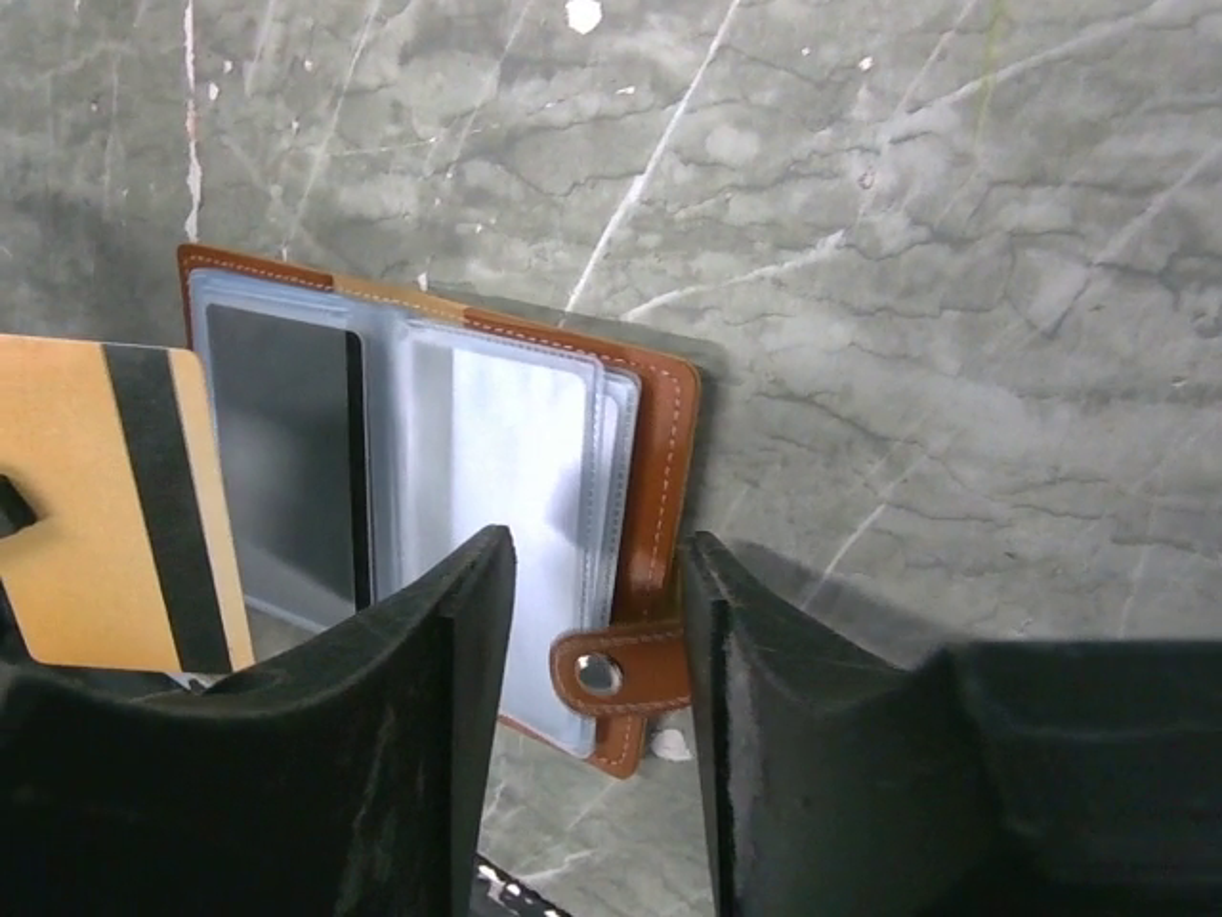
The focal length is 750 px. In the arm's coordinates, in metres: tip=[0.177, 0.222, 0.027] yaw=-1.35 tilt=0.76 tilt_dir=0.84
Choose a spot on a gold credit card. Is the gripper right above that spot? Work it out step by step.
Gold credit card: at (117, 539)
Going straight down, the gripper lands at: (626, 526)
Error right in the picture ≈ -0.100 m
Error up in the picture ≈ -0.007 m
Picture right, in the arm's axes = (cos(yaw), sin(yaw)) = (cos(-1.35), sin(-1.35)) = (0.219, -0.976)
Picture up, in the arm's axes = (-sin(yaw), cos(yaw)) = (0.976, 0.219)
Move = error right · picture right + error up · picture up = -0.100 · (0.219, -0.976) + (-0.007) · (0.976, 0.219) = (-0.029, 0.096) m
New position = tip + move = (0.177, 0.222) + (-0.029, 0.096) = (0.148, 0.318) m
Length of the move = √((-0.029)² + 0.096²) = 0.100 m
Lined up (within 0.02 m)? 0.100 ≥ 0.02, so no
